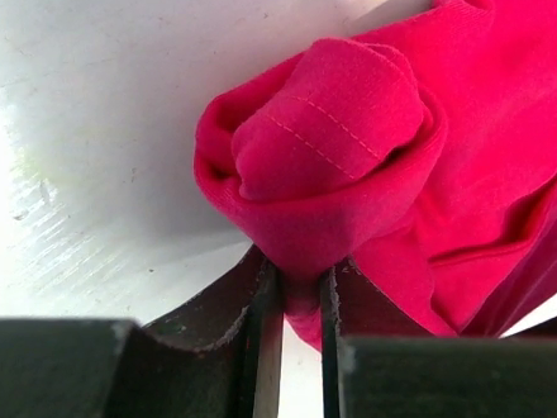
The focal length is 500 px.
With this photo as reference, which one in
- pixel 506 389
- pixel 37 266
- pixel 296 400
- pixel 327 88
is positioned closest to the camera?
pixel 506 389

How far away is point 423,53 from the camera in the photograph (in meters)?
0.123

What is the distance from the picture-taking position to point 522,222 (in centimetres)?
20.0

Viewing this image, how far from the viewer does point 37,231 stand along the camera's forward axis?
0.400ft

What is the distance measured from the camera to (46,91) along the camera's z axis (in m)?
0.102

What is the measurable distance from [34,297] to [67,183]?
0.036m

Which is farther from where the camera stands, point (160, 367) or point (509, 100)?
point (509, 100)

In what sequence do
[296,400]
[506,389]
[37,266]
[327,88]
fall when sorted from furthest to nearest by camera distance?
[296,400] → [37,266] → [327,88] → [506,389]

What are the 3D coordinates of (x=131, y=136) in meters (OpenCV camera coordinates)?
(-0.033, -0.017, 0.116)

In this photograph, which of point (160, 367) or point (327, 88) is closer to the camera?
point (160, 367)

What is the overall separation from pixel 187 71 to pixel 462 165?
0.308ft

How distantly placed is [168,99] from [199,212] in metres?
0.036

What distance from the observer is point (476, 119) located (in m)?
0.145

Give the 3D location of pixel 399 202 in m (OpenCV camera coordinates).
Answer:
(0.030, -0.002, 0.119)

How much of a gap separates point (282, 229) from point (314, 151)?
0.79 inches

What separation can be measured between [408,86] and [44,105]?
0.250ft

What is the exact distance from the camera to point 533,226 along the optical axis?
19.9 cm

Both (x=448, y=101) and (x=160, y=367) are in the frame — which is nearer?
(x=160, y=367)

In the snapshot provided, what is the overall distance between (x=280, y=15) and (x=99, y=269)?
0.081 meters

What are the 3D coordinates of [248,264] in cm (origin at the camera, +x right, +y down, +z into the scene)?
(-0.6, 1.2, 11.2)

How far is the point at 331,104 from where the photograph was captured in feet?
0.341

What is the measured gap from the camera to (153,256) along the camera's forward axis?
0.142m

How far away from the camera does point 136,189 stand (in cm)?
12.6
